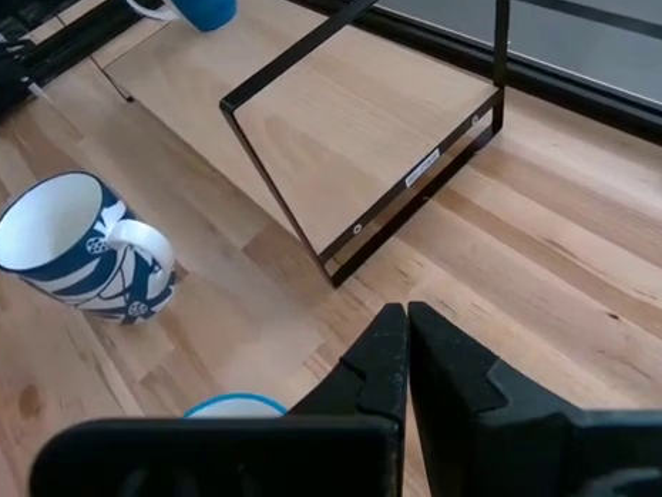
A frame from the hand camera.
Determine whether the blue mug located at x=61, y=259 is within 40cm of the end-effector fingertips. Return a boolean. True
